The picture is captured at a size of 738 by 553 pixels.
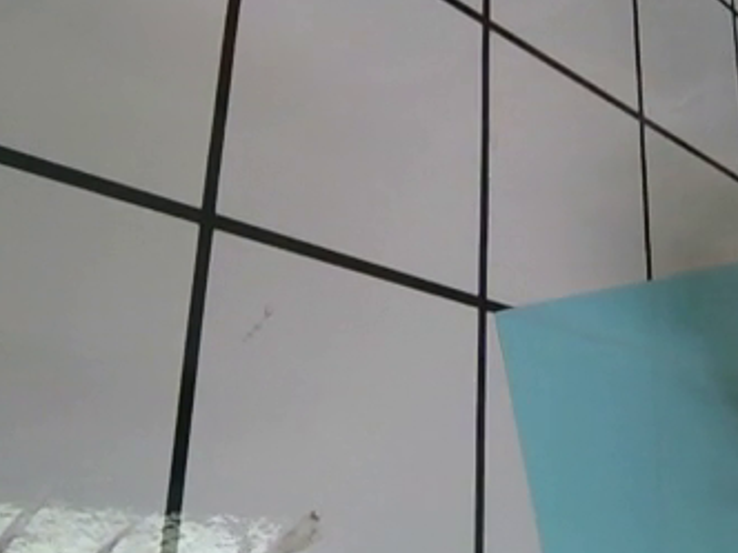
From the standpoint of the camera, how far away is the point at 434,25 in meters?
0.280

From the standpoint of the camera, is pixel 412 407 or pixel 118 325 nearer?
pixel 118 325

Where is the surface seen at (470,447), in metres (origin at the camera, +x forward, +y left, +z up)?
(0.258, -0.029, -0.049)

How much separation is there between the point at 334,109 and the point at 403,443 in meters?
0.093

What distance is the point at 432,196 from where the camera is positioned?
26.5 centimetres

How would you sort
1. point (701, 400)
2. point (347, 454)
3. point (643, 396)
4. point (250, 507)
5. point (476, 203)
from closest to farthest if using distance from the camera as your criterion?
point (250, 507) < point (347, 454) < point (476, 203) < point (643, 396) < point (701, 400)

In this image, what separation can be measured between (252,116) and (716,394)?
242mm

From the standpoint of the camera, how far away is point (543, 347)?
0.290 meters

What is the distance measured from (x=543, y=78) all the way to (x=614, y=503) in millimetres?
152

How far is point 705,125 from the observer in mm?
405

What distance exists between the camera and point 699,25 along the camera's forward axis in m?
0.421

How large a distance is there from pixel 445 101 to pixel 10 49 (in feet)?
0.453

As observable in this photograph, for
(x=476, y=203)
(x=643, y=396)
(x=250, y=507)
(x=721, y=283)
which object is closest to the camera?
(x=250, y=507)

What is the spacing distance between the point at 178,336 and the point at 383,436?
66 millimetres

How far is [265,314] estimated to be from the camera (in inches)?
8.50

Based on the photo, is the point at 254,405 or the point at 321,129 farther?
the point at 321,129

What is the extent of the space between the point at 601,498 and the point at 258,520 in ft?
0.458

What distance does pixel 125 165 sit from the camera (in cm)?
19.7

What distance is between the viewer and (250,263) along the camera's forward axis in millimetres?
215

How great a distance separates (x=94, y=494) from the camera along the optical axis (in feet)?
0.589

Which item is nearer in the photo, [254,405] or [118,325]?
[118,325]

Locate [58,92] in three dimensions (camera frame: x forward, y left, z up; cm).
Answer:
(18.8, 6.7, 4.0)

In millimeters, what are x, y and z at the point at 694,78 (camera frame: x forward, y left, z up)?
(406, -153, 93)
